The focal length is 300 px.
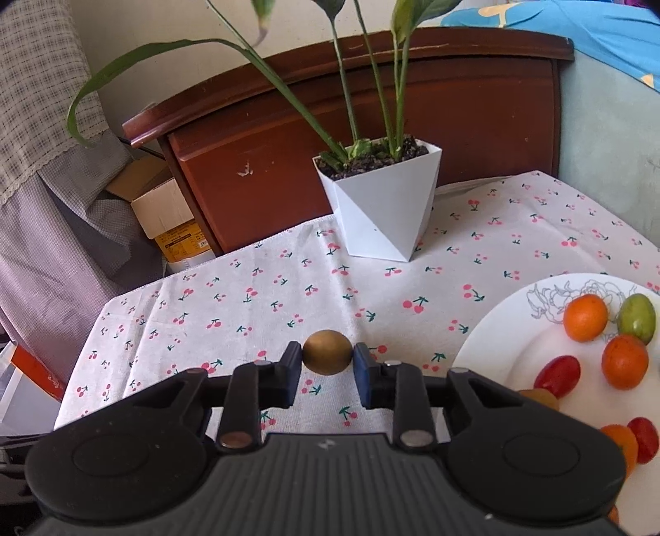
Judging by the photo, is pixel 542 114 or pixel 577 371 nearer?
pixel 577 371

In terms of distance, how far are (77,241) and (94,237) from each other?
0.03m

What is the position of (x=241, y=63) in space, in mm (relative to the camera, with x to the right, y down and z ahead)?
(-183, -463, 531)

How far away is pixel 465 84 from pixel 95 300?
576 mm

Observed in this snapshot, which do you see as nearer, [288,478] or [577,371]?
[288,478]

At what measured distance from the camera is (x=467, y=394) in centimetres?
7.2

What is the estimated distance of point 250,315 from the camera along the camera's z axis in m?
0.25

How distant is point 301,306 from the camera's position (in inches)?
9.45

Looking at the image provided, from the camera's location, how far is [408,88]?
0.804 ft

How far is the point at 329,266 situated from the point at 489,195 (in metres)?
0.19

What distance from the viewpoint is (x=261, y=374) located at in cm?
9.6

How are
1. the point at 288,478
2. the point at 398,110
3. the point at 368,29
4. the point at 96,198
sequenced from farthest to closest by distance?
the point at 368,29
the point at 96,198
the point at 398,110
the point at 288,478

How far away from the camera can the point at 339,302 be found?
0.23 metres

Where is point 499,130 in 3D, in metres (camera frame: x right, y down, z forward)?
(0.196, -0.165, 0.277)

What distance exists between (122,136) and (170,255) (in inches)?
15.62

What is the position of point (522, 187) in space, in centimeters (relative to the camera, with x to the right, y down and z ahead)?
(22.3, -10.1, 28.5)

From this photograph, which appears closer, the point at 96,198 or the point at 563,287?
the point at 563,287

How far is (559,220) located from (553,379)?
19.1 centimetres

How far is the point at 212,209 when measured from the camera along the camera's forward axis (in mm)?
303

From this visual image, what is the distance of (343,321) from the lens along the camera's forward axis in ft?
0.70

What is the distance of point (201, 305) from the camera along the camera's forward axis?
0.891 feet

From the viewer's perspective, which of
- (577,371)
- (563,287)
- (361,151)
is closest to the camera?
(577,371)

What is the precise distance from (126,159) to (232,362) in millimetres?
502
